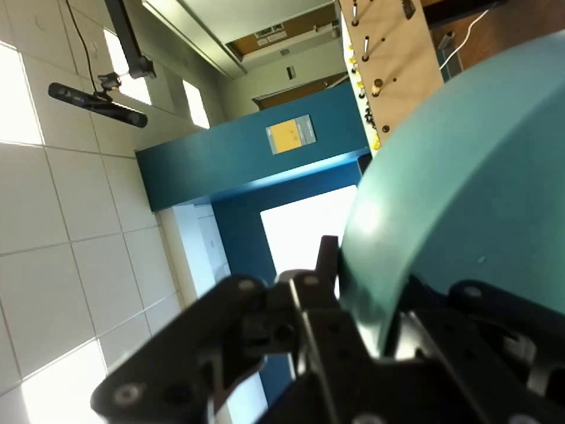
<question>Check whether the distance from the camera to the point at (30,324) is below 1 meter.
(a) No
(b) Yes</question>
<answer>(a) No</answer>
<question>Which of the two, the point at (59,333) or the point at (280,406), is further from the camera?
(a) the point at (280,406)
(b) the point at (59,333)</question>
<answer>(b) the point at (59,333)</answer>
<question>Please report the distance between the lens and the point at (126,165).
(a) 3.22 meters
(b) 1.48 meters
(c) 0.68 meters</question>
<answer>(a) 3.22 meters</answer>
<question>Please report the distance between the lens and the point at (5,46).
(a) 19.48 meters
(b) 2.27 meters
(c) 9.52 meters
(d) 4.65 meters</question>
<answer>(b) 2.27 meters</answer>
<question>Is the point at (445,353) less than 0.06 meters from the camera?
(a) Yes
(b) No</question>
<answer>(b) No</answer>
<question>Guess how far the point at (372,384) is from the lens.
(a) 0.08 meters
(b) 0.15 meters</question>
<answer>(a) 0.08 meters</answer>
